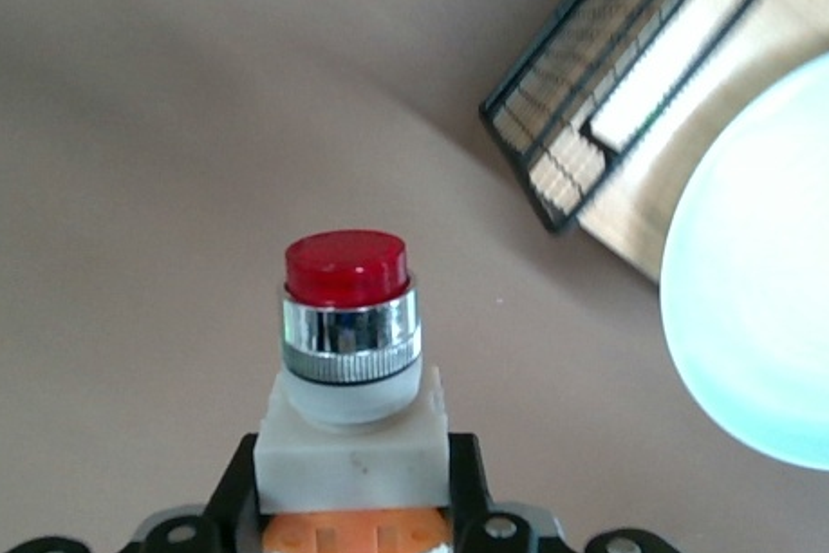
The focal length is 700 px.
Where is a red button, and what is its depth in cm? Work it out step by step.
Pixel: (336, 268)
Endpoints: (288, 273), (405, 265)
Size in the image = √((405 - 288)² + (273 - 265)²) = 117 px
Physical size ≈ 2.1 cm
Depth = focal length · physical size / size in the image = 700 · 2.1 / 117 = 12.6 cm
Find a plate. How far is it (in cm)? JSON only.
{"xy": [819, 277], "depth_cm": 29.7}
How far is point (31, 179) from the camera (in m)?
0.462
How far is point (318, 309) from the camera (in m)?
0.124
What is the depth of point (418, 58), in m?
0.437
